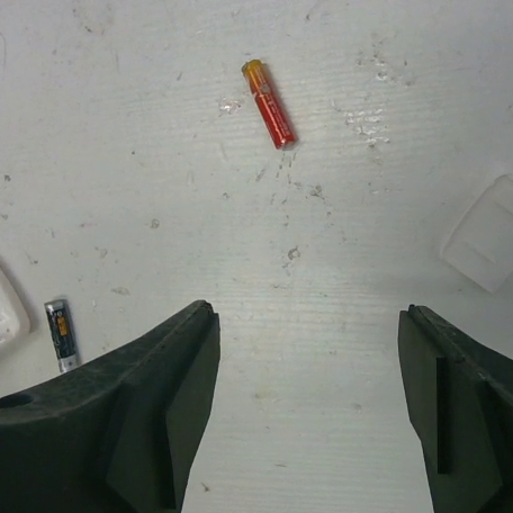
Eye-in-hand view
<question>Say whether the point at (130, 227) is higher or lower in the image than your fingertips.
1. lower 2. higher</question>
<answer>2</answer>
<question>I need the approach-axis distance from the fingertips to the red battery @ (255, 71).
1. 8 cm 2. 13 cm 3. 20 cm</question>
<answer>2</answer>
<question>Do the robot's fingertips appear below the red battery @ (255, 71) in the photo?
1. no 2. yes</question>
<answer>2</answer>
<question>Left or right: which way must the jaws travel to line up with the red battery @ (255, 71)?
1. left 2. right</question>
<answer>1</answer>
